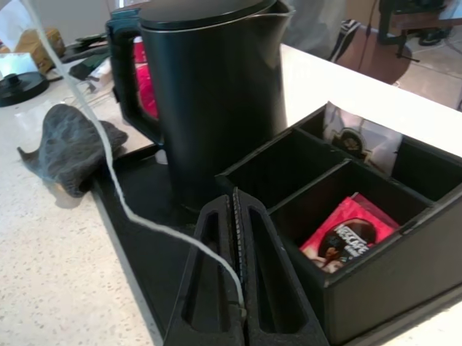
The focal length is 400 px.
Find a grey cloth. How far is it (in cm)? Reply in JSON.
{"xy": [68, 157], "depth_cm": 51.4}
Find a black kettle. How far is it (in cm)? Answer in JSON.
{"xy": [211, 38], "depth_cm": 29.6}
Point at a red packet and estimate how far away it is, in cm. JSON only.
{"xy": [352, 230], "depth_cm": 27.5}
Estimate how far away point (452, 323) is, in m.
0.27
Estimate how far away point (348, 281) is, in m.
0.23
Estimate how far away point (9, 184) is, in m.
0.55
